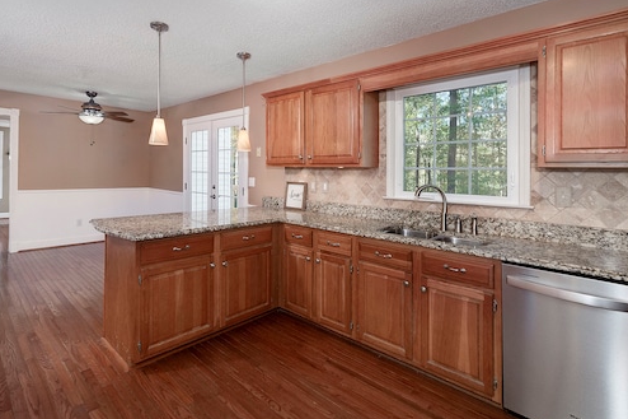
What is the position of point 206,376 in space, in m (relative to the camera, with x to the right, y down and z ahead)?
(-0.73, 1.11, 2.31)

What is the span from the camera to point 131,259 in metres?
2.24

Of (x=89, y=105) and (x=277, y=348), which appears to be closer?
(x=277, y=348)

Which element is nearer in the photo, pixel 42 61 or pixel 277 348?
pixel 277 348

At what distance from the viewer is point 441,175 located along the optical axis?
3.08m

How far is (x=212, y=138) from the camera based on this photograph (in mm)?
5134

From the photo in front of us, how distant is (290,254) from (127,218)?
145cm

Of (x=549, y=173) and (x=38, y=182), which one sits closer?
(x=549, y=173)

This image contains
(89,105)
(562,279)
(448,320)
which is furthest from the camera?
(89,105)

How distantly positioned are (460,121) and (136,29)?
283 cm

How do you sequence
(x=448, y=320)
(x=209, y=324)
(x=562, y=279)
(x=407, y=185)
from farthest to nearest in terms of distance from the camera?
(x=407, y=185)
(x=209, y=324)
(x=448, y=320)
(x=562, y=279)

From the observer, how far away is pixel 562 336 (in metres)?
1.94

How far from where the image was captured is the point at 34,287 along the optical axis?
12.2ft

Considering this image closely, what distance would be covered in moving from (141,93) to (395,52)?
3.93 m

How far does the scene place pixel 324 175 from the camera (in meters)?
3.74

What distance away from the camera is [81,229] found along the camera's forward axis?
19.3ft

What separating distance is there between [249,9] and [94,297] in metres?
3.22

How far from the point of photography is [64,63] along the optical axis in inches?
139

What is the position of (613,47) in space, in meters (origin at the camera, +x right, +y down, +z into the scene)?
(1.63, -0.90, 2.04)

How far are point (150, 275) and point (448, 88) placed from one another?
107 inches

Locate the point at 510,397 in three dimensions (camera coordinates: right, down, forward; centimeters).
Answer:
(109, 106, 214)

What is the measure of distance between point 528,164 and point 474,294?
3.51ft

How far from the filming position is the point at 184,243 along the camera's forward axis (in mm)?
2483
